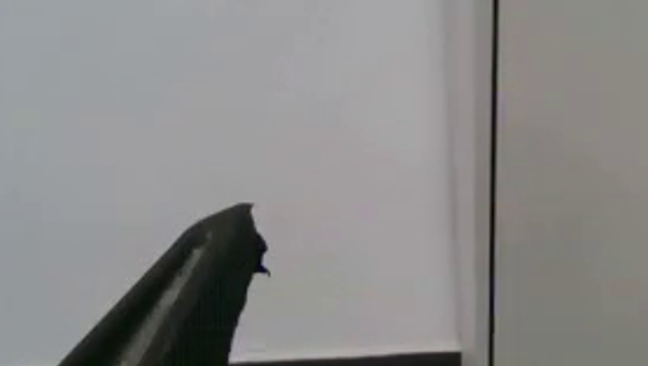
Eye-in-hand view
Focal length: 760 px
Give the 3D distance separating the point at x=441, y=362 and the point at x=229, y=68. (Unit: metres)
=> 0.357 meters
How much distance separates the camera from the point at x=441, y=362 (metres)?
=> 0.766 meters
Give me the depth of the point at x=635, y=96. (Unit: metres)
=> 0.342 meters
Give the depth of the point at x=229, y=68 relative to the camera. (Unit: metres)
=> 0.628 meters
